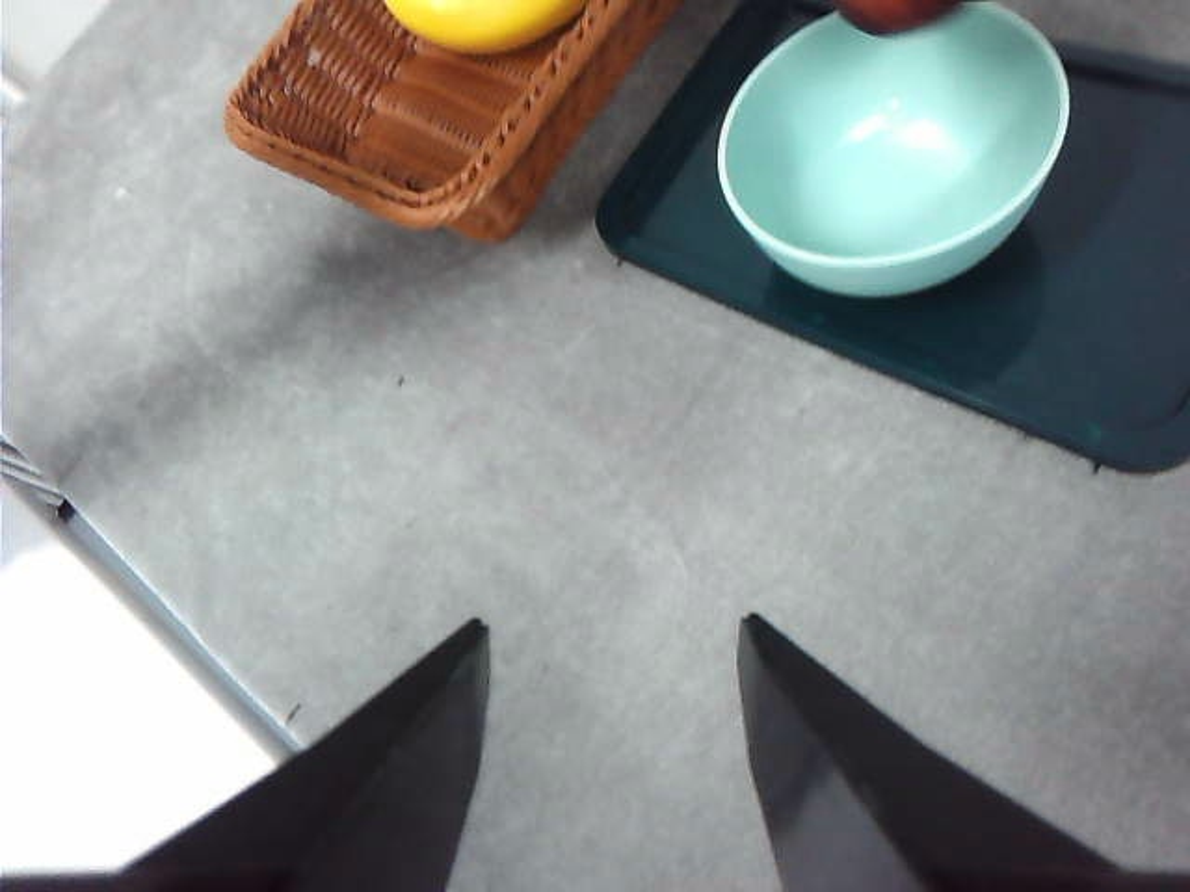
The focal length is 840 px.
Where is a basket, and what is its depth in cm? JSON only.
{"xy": [430, 131], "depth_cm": 46.5}
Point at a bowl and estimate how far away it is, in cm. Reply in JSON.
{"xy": [891, 151], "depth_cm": 35.7}
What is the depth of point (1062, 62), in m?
0.352
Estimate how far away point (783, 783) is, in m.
0.099
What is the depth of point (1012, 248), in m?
0.329
